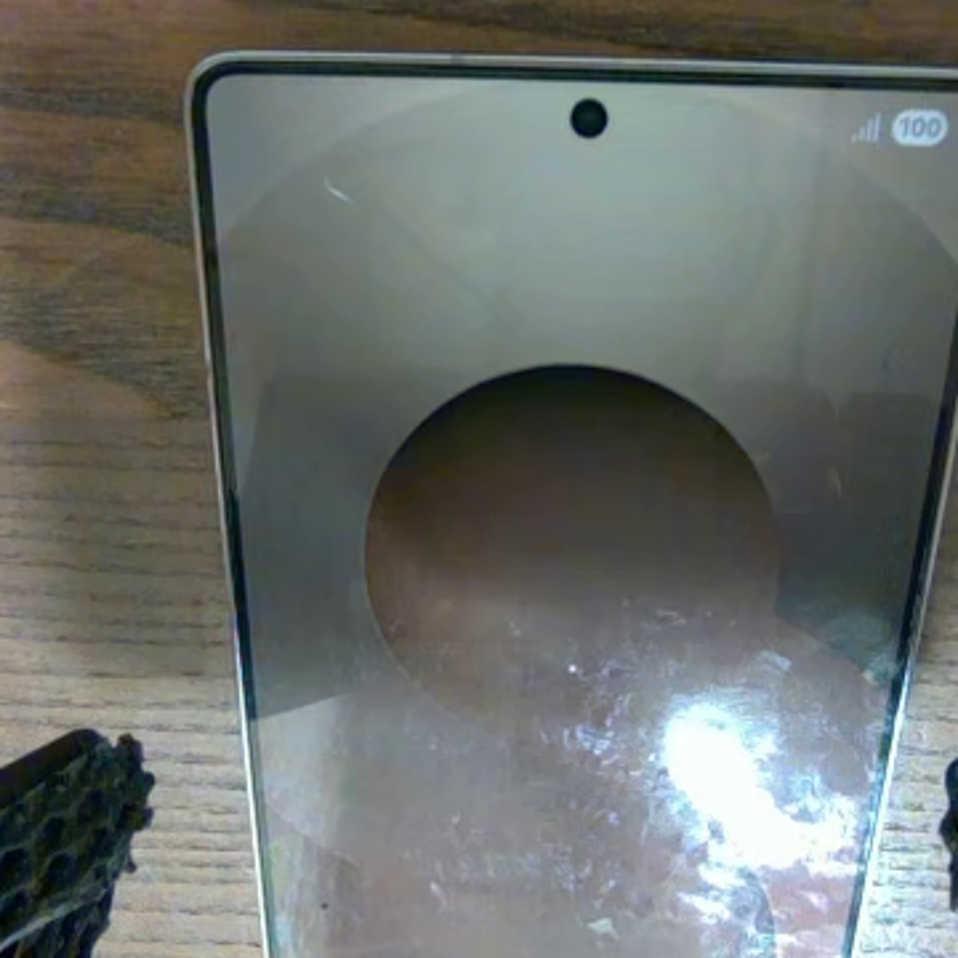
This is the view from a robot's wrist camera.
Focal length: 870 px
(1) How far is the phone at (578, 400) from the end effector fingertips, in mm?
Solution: Approximately 43 millimetres
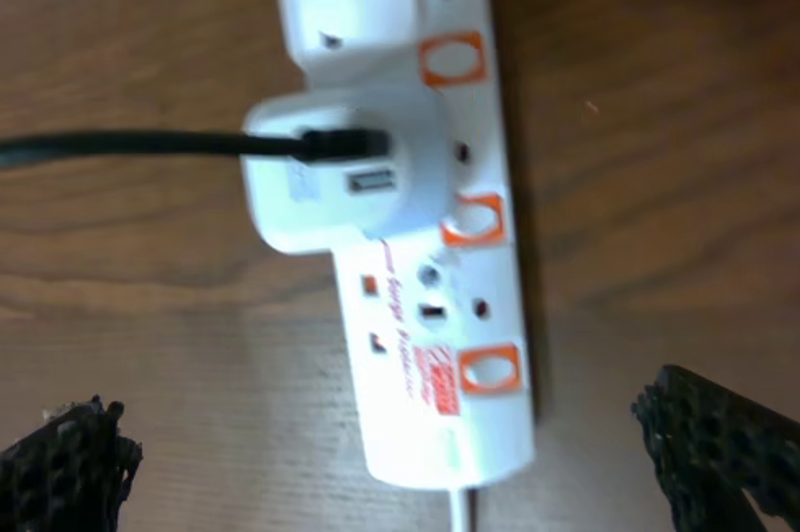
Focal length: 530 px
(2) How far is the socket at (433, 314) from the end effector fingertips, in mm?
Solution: Approximately 100 millimetres
